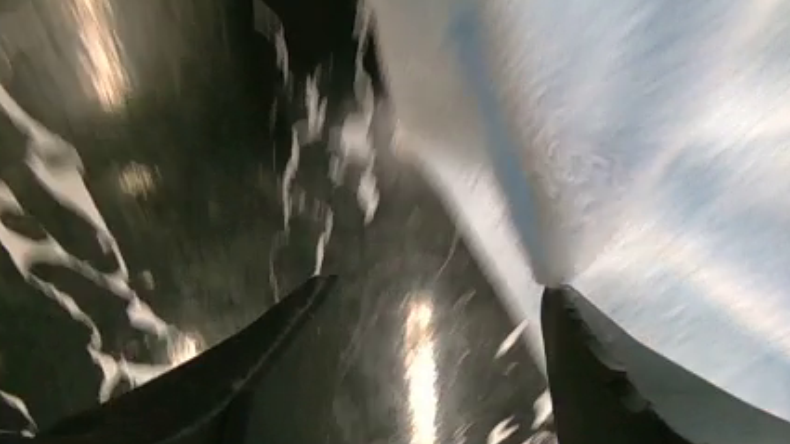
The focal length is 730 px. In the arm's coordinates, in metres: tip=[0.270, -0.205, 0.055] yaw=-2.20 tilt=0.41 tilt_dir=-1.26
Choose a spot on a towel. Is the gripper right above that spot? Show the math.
Towel: pixel (746, 90)
Where the gripper would land: (400, 197)
Offset right in the image ≈ 0.086 m
Offset up in the image ≈ 0.026 m
Image right, in the arm's axes = (cos(yaw), sin(yaw)) = (cos(-2.20), sin(-2.20)) = (-0.589, -0.808)
Image up, in the arm's axes = (-sin(yaw), cos(yaw)) = (0.808, -0.589)
Move = offset right × image right + offset up × image up = 0.086 × (-0.589, -0.808) + 0.026 × (0.808, -0.589) = (-0.030, -0.085) m
Goal = tip + move = (0.270, -0.205) + (-0.030, -0.085) = (0.240, -0.290) m
Length of the move = √((-0.030)² + (-0.085)²) = 0.090 m
Lined up (within 0.02 m)? 0.090 ≥ 0.02, so no
